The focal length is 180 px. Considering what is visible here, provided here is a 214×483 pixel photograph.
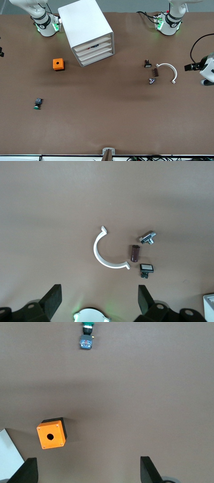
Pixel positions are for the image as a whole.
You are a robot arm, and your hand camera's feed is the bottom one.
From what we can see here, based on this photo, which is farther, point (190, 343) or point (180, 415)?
point (180, 415)

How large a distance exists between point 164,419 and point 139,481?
26.5 centimetres

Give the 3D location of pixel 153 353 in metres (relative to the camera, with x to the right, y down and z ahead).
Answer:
(0.148, -0.154, 0.556)

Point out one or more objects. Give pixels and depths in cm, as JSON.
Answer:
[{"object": "table", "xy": [88, 472], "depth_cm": 66.9}]

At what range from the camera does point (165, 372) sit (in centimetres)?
57.2

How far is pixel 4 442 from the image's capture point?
0.58 meters

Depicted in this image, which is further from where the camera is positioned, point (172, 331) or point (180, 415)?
point (180, 415)

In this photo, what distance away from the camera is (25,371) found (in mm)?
562

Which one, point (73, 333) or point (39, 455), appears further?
point (39, 455)

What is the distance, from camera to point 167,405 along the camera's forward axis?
1.977ft

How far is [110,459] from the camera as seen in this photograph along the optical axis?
654 millimetres

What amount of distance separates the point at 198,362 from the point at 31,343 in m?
0.54

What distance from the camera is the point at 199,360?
22.19 inches

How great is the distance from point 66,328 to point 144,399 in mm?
342

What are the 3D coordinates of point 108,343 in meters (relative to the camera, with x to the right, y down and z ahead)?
(0.006, -0.185, 0.545)

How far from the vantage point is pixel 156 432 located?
0.63 meters

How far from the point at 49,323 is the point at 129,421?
0.41 meters

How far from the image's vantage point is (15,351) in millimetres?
544
